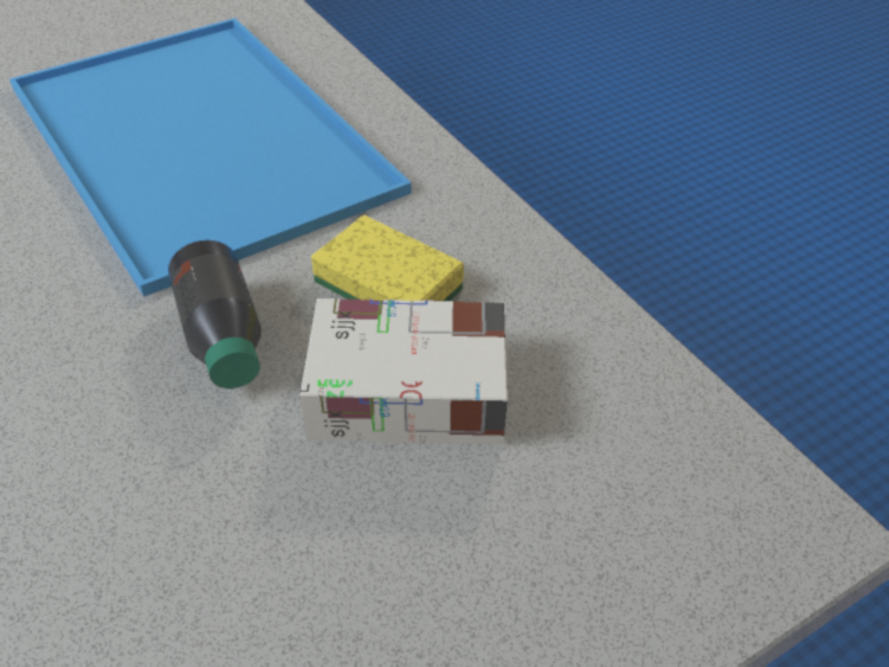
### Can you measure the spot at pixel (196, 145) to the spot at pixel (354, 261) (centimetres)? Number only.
22.0

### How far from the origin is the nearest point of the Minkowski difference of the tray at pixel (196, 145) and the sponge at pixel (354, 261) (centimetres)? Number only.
2.9

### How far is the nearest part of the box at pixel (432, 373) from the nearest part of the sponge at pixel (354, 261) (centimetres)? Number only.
1.0

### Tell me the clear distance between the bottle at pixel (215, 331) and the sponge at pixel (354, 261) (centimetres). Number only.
4.7

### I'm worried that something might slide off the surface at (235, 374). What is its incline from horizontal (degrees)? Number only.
90

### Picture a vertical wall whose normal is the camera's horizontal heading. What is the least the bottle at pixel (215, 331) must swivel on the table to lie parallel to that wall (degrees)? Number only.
69

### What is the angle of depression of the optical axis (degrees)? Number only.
45

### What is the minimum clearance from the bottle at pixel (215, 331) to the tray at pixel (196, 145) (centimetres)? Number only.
1.6

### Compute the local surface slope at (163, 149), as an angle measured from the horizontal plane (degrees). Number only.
0

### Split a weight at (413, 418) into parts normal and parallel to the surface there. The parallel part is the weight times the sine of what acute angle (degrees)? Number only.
90

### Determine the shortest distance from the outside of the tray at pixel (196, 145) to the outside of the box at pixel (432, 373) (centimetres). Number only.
10.5

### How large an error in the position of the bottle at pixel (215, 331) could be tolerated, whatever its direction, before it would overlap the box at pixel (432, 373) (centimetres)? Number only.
3.1

